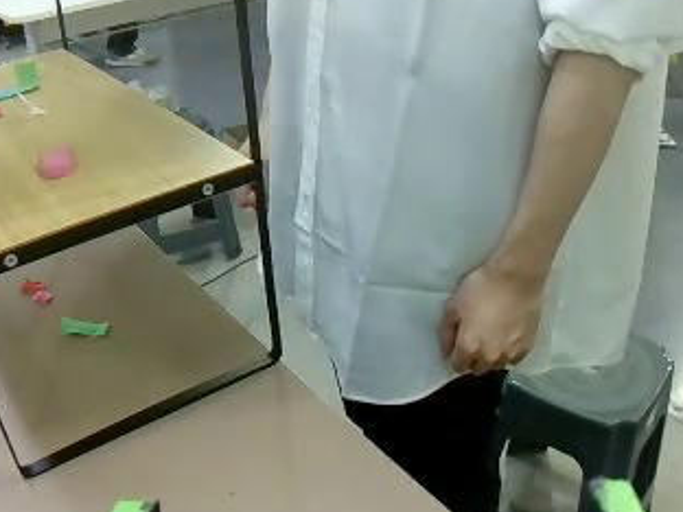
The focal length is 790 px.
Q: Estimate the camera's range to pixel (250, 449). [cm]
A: It's about 50.8 centimeters away.
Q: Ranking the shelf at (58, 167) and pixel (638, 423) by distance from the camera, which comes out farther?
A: Pixel (638, 423) lies farther out.
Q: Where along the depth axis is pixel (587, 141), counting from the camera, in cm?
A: Depth: 57.3 centimeters.
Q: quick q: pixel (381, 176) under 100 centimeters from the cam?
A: yes
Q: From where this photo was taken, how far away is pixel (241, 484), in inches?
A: Somewhere near 19.0 inches.
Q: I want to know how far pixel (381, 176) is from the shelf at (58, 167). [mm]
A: roughly 287 millimeters
